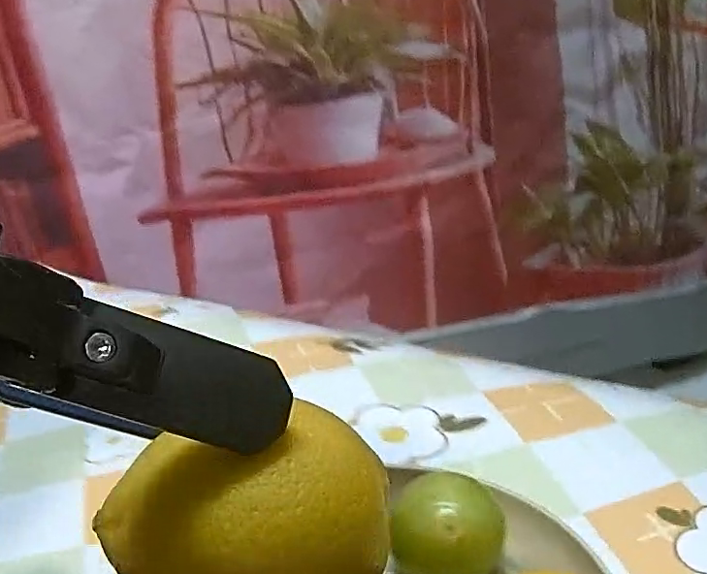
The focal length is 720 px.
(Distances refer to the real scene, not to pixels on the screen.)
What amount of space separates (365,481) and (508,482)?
209 millimetres

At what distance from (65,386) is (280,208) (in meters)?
0.81

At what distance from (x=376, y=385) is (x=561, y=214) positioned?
68.2 centimetres

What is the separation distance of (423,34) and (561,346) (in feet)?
1.71

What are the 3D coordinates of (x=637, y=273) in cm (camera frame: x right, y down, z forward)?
(44.4, -3.4, 107.3)

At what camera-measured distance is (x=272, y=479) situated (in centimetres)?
12.4

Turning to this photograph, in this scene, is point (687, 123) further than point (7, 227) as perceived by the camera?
Yes

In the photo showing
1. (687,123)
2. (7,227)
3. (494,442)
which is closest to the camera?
(494,442)

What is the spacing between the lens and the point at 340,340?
0.47m

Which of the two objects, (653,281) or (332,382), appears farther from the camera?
(653,281)

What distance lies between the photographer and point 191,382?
0.401ft

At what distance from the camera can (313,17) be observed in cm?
83.1

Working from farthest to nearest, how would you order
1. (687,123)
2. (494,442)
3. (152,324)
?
1. (687,123)
2. (494,442)
3. (152,324)

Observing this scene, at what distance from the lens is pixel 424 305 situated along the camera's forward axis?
1.02 m

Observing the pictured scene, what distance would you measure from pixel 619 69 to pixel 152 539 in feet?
3.23

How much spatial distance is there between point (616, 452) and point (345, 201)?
25.30 inches

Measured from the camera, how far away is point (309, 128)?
884 mm

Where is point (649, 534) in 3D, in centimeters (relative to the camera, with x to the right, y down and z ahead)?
(13.0, 10.0, 28.0)

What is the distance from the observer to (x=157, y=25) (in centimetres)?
78.9

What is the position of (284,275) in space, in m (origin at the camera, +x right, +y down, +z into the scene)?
(-0.090, -0.015, 0.953)

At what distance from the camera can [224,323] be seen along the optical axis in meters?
0.51

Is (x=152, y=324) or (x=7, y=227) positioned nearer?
(x=152, y=324)

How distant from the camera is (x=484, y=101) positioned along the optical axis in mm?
921
